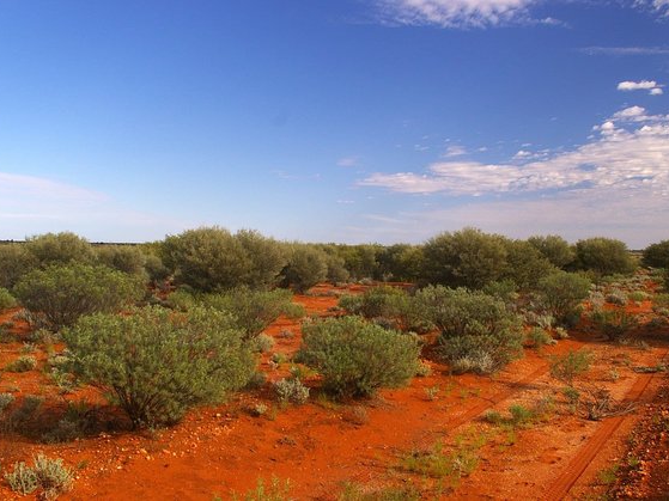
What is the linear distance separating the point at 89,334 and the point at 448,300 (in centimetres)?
926

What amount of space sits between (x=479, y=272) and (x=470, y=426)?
1477 centimetres

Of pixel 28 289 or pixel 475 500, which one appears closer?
pixel 475 500

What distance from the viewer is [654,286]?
106ft

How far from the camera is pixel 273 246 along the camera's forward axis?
22.5 meters

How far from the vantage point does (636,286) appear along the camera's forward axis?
31198 millimetres

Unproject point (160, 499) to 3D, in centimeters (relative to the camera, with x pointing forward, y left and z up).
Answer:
(528, 185, -265)

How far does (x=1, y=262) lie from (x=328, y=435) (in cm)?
2033

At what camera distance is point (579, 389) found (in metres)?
10.5

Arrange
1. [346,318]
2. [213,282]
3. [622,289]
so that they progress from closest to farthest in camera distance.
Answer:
[346,318] → [213,282] → [622,289]

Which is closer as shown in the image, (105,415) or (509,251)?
(105,415)

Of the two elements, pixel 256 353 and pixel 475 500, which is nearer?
pixel 475 500

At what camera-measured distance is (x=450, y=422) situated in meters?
8.41

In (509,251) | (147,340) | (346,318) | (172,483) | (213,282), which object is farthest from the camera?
(509,251)

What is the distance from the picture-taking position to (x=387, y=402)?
9.25m

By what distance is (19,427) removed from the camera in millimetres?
6712

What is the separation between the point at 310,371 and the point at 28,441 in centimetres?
540

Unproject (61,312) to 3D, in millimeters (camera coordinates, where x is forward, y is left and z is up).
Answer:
(13019, 7210, -1650)

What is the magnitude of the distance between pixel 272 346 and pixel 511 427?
6.70 m

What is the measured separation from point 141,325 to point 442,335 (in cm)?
856

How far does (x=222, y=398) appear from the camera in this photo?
708 cm

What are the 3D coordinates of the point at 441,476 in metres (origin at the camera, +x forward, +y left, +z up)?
(6.25, -1.31, -2.80)

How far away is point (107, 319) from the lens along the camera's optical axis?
7.29 m
